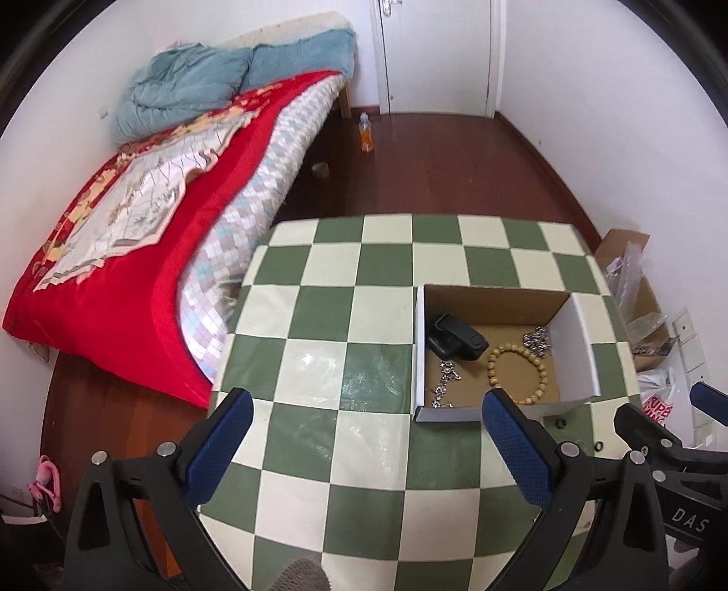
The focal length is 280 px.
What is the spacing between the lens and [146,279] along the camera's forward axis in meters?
0.348

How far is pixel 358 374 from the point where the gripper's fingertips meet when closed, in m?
0.178

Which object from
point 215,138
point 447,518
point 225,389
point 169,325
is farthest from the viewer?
point 215,138

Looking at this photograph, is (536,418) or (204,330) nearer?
(536,418)

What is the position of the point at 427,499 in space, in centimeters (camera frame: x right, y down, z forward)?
(6.1, 18.9, 22.3)

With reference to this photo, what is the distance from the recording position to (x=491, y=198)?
1.145m

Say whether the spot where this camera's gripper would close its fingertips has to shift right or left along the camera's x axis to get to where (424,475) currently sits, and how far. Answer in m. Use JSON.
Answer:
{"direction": "right", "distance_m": 0.058}

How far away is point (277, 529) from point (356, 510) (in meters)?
0.090

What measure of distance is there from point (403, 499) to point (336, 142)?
1858 mm

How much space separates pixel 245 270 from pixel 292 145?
46.1 centimetres

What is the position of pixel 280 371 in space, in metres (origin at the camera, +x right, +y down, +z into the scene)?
(-0.100, 0.074, 0.312)

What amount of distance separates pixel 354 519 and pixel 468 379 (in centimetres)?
19.2

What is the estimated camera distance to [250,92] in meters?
1.213

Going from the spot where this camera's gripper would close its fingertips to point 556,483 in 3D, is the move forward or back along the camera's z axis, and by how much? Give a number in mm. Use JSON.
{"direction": "back", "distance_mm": 78}

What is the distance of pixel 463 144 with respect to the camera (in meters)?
1.465

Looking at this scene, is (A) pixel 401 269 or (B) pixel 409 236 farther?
(B) pixel 409 236

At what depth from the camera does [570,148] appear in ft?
3.102

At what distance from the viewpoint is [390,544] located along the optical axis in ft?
0.656

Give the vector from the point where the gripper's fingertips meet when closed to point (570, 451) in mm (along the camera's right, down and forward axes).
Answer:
(63, 9, -71)

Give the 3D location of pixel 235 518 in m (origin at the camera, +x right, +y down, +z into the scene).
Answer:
(-0.144, 0.233, 0.217)

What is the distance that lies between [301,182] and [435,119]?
124.1 cm

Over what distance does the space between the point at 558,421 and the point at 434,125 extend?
6.694 feet

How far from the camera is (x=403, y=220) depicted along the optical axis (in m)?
0.429

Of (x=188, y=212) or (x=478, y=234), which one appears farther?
(x=188, y=212)

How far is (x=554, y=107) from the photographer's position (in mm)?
950

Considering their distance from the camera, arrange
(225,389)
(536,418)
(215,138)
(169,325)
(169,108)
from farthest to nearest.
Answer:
(169,108) > (215,138) > (169,325) > (225,389) > (536,418)

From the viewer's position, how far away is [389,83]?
5.310ft
